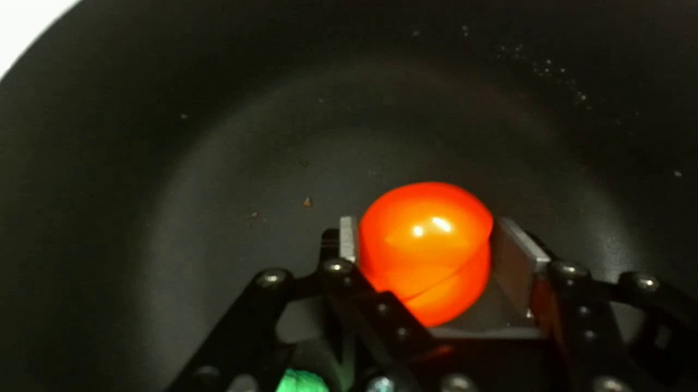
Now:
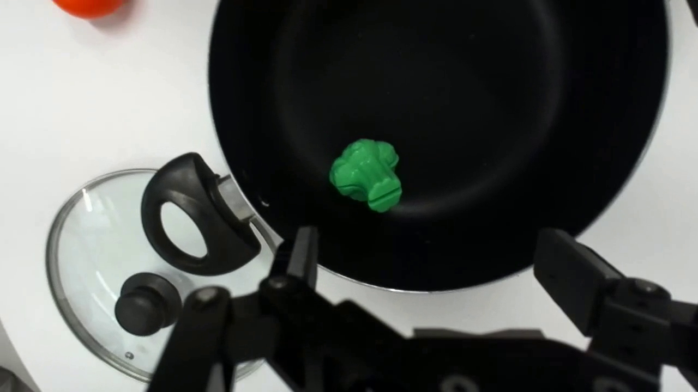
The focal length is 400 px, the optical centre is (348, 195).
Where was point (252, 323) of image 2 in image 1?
on the gripper
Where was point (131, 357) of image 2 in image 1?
out of view
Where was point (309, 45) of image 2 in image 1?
[225, 199]
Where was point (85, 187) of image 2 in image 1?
out of view
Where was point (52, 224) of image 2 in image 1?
out of view
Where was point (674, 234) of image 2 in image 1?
out of view
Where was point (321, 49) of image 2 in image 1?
[243, 207]
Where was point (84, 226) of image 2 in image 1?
out of view
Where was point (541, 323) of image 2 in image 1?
out of view
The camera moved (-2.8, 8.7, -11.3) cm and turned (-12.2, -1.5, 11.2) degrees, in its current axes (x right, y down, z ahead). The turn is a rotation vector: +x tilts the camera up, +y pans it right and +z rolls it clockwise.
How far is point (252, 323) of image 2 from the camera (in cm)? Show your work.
Same point in image 1: it moves with the camera, so can't triangulate
Depth ≈ 11.1 cm
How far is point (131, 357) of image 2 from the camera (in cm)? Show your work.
Same point in image 1: out of view, so can't triangulate
Depth ≈ 44.0 cm
